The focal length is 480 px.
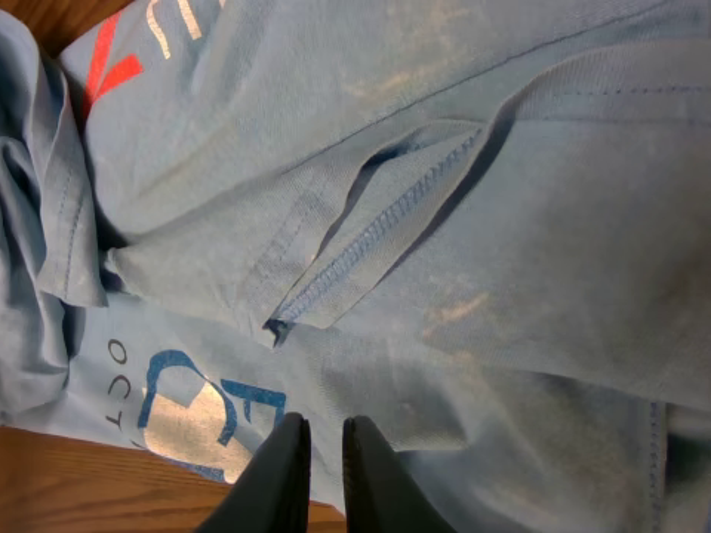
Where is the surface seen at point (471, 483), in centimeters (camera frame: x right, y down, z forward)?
(3.8, 7.2, 16.3)

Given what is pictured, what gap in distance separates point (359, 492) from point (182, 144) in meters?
0.148

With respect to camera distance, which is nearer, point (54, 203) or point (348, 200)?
point (348, 200)

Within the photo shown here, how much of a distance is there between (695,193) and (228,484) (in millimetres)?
223

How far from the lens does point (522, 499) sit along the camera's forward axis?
0.156 metres

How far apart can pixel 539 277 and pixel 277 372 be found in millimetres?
103

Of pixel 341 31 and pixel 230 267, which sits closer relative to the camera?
pixel 341 31

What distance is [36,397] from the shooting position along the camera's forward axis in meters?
0.260

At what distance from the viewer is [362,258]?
0.152 m

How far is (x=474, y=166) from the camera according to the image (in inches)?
5.44

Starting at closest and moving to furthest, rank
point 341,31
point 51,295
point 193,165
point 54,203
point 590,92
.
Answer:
point 590,92 < point 341,31 < point 193,165 < point 54,203 < point 51,295

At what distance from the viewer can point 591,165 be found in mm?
127

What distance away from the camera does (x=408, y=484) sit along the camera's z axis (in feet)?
0.214

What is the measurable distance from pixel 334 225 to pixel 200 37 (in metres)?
0.087

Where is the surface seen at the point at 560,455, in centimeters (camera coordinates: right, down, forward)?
(6.0, 5.6, 14.5)

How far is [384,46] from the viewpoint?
146 mm

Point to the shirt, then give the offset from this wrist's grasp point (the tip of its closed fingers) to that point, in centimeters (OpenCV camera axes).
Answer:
[477, 222], offset (4.1, -4.7, 4.4)

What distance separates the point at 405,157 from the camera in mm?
144
